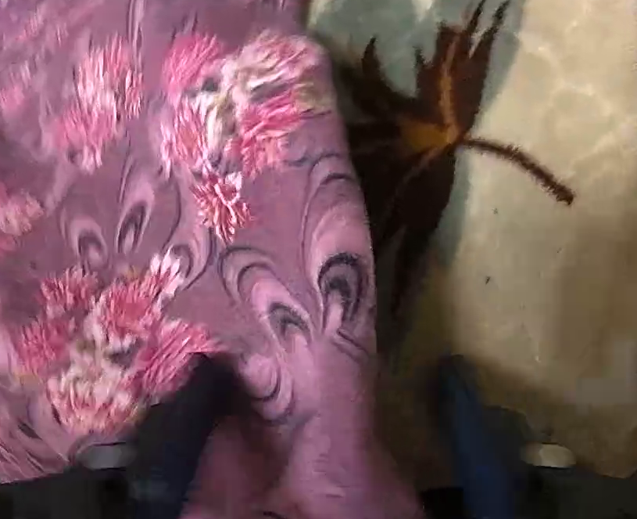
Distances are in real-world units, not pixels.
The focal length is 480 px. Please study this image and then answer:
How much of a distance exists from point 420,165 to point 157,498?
115mm

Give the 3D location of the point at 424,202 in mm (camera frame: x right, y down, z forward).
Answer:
(32, -17, 141)

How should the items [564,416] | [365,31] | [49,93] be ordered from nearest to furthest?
[564,416], [365,31], [49,93]

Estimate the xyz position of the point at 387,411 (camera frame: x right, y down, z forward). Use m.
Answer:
(0.019, 0.043, 0.131)

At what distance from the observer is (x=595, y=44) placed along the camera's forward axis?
0.408ft

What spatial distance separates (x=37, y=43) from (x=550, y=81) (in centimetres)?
32.2

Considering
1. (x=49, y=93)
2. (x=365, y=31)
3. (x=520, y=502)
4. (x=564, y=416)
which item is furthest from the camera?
(x=49, y=93)

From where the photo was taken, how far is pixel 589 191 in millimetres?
121

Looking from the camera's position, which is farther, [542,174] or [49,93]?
[49,93]

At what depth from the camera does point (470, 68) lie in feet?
0.468

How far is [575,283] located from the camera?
118 millimetres

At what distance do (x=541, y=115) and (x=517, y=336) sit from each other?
0.217ft

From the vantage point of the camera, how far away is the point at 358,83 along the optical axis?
0.159 metres

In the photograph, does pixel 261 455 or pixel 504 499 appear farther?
pixel 261 455

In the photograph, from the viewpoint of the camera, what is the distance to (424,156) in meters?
0.144

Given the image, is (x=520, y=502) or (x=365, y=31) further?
(x=365, y=31)

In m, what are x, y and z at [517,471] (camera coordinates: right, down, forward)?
(0.035, 0.038, 0.075)

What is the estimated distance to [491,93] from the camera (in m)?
0.138

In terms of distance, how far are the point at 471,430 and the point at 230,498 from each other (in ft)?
0.200

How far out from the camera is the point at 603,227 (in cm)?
11.8

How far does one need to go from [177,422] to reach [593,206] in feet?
0.393

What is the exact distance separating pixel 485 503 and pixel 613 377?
6.0cm

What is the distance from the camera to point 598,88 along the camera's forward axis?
0.123 metres
